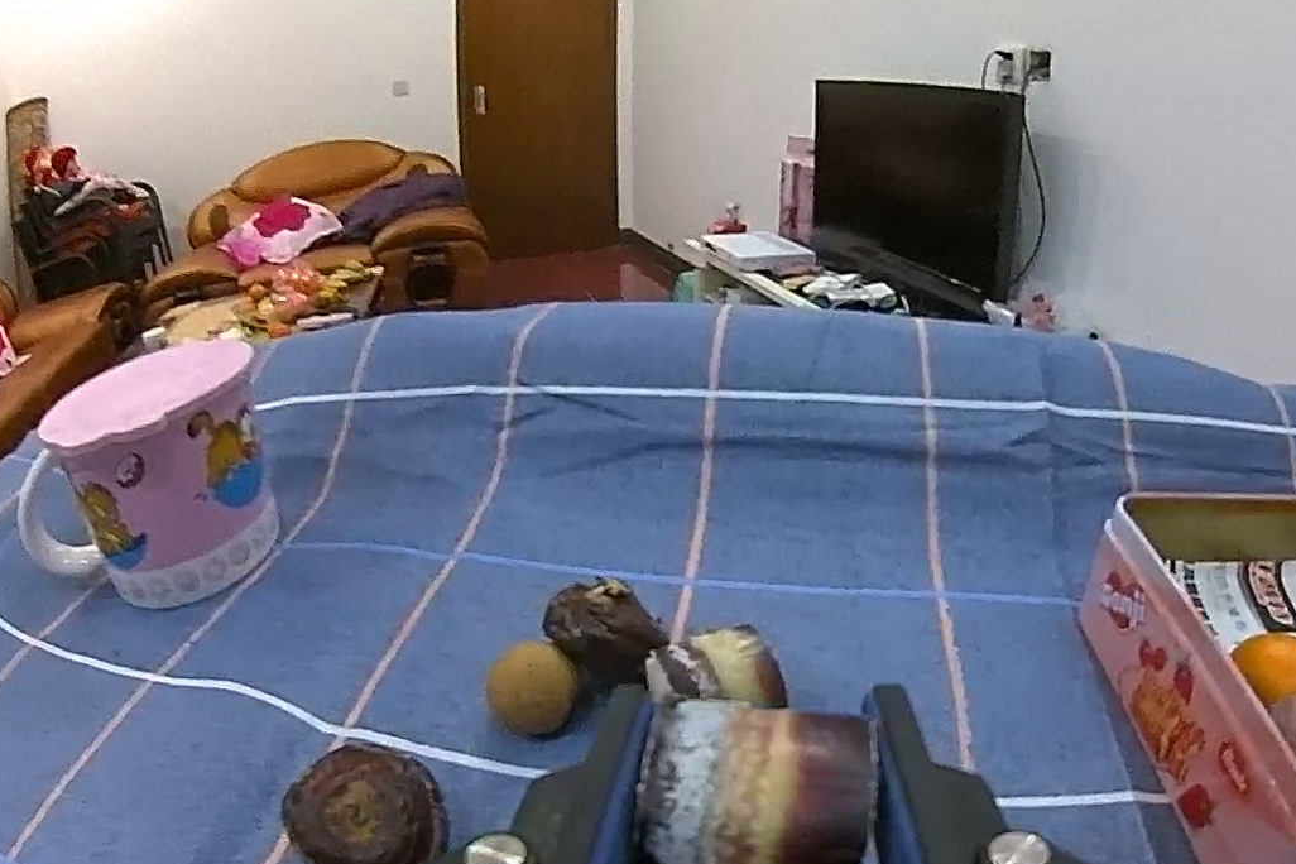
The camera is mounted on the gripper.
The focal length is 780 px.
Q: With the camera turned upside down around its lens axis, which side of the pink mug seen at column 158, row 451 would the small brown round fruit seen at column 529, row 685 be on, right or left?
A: left
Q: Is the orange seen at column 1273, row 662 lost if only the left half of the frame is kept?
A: yes
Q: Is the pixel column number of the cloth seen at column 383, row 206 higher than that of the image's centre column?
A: no
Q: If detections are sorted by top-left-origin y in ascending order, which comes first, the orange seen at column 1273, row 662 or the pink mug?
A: the pink mug
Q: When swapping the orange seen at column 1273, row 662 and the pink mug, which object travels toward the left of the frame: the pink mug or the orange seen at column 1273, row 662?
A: the orange
